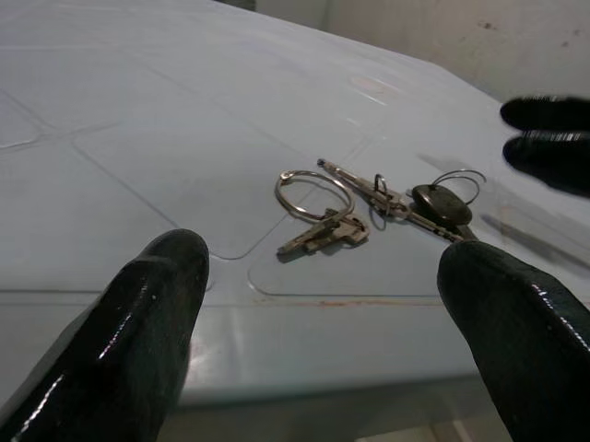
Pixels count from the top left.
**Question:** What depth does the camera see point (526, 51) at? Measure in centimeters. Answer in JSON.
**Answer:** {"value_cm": 84.0}

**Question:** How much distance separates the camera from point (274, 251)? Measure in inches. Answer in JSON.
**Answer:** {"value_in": 6.0}

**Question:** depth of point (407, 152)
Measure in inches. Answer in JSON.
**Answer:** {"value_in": 11.6}

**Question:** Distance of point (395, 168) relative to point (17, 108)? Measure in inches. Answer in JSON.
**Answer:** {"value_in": 8.7}

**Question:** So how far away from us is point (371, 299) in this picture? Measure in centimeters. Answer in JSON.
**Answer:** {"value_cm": 14.4}

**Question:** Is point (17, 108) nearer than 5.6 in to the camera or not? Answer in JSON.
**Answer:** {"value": false}

